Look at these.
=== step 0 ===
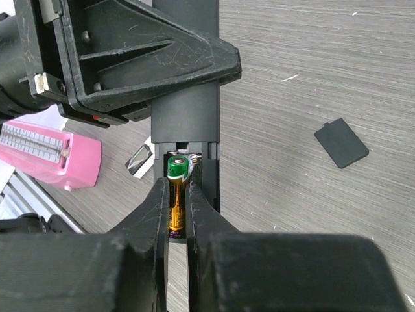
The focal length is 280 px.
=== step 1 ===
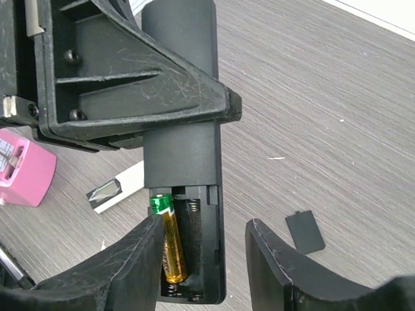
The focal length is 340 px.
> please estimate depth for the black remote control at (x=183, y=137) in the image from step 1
16.0 cm
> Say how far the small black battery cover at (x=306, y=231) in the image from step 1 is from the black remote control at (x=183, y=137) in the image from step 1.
35.1 cm
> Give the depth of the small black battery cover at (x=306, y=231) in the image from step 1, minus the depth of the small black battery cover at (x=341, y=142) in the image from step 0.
12.3 cm
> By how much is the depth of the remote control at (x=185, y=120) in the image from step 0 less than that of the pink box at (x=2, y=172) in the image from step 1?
33.3 cm
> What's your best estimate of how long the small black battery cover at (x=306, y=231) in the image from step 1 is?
6.0 cm
